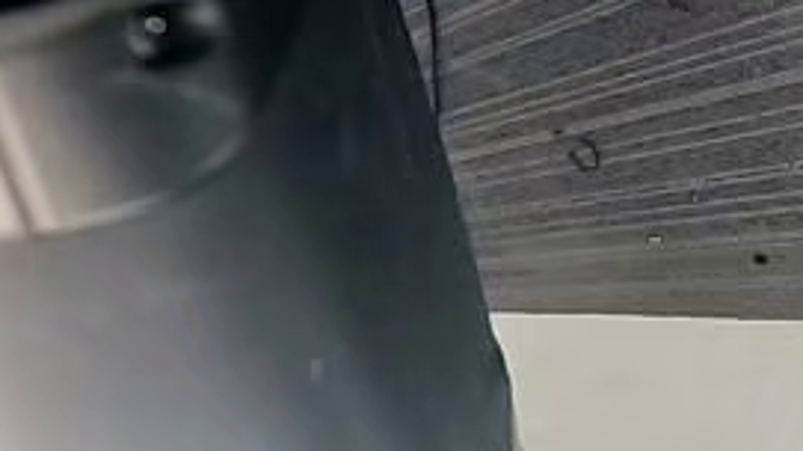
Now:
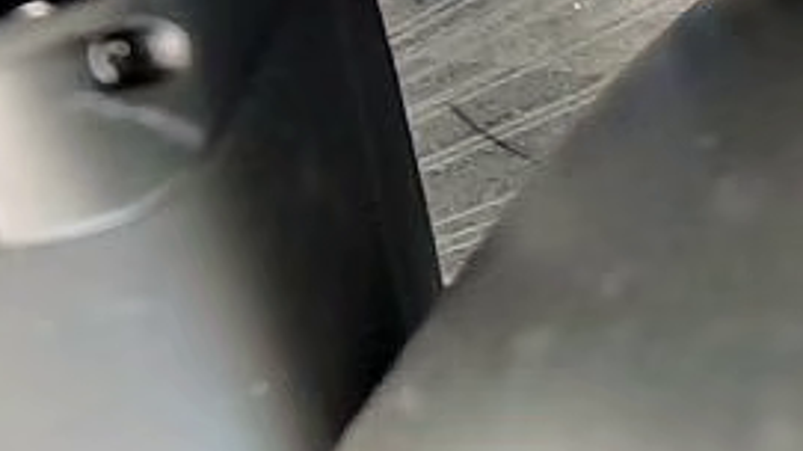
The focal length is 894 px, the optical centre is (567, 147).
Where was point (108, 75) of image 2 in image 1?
moved
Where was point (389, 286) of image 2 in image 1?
on the gripper
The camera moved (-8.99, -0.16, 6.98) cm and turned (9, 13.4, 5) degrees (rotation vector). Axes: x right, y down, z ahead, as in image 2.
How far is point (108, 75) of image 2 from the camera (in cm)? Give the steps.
Match in image 1: it moved, so can't triangulate
Estimated depth ≈ 4.4 cm
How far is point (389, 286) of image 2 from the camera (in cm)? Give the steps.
Match in image 1: it moves with the camera, so can't triangulate
Estimated depth ≈ 6.3 cm
